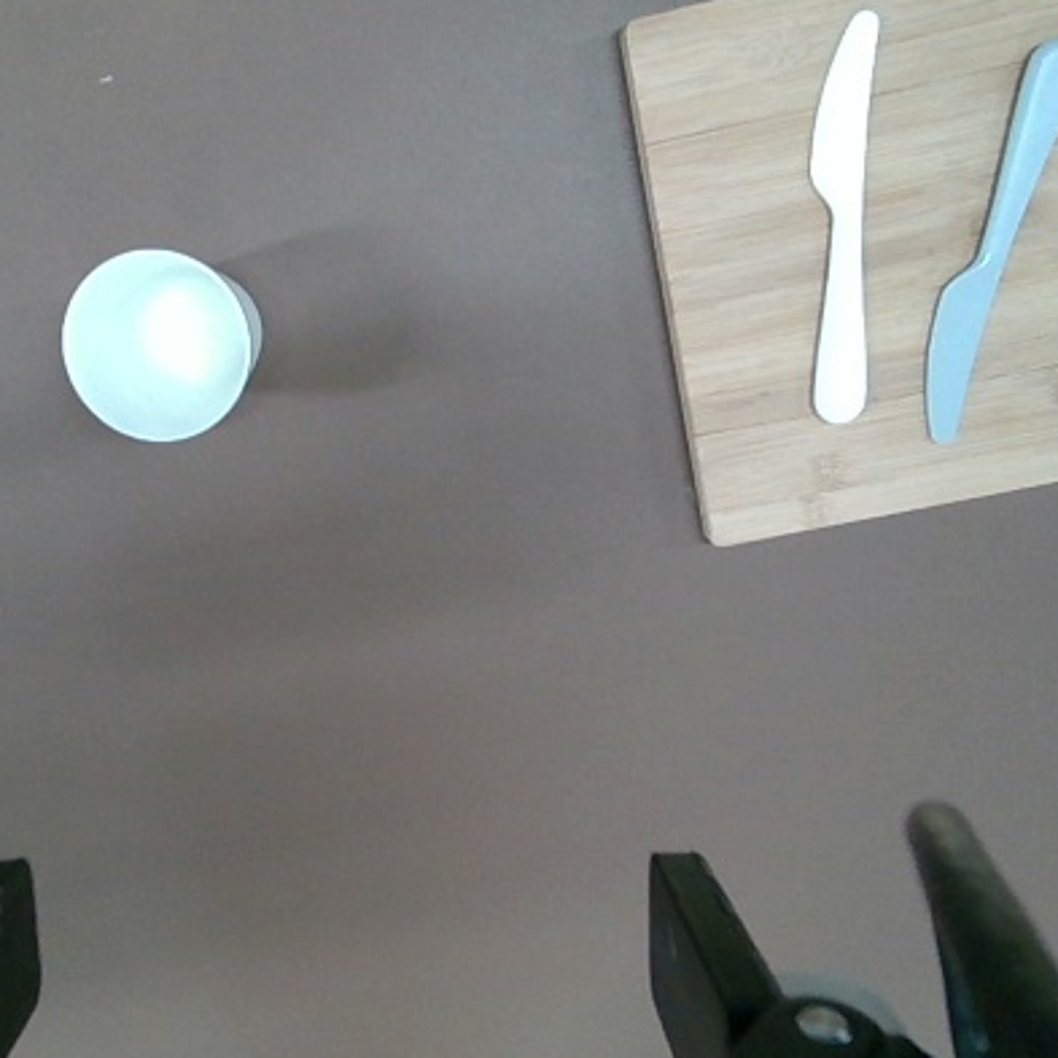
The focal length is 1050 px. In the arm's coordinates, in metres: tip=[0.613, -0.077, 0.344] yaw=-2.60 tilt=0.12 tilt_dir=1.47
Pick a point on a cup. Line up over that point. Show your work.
Cup: at (162, 332)
Where the gripper would land: (432, 464)
Error right in the picture ≈ -0.121 m
Error up in the picture ≈ 0.065 m
Picture right, in the arm's axes = (cos(yaw), sin(yaw)) = (cos(-2.60), sin(-2.60)) = (-0.857, -0.516)
Picture up, in the arm's axes = (-sin(yaw), cos(yaw)) = (0.516, -0.857)
Move = error right × picture right + error up × picture up = -0.121 × (-0.857, -0.516) + 0.065 × (0.516, -0.857) = (0.137, 0.007) m
New position = tip + move = (0.613, -0.077) + (0.137, 0.007) = (0.750, -0.070) m
Distance to move = √(0.137² + 0.007²) = 0.137 m
Lined up already (within 0.02 m)? 0.137 ≥ 0.02, so no
